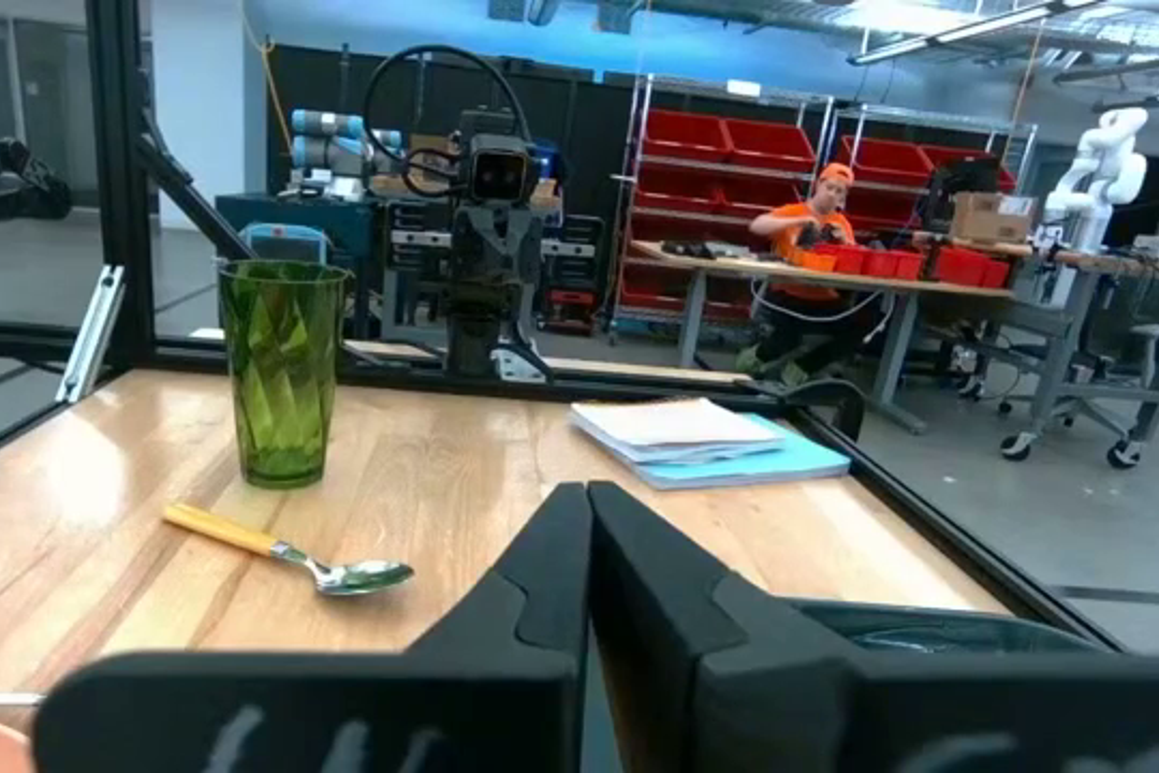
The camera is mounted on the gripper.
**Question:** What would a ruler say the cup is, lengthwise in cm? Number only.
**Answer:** 17

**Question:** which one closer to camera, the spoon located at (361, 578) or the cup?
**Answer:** spoon

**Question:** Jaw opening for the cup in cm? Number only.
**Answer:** 7

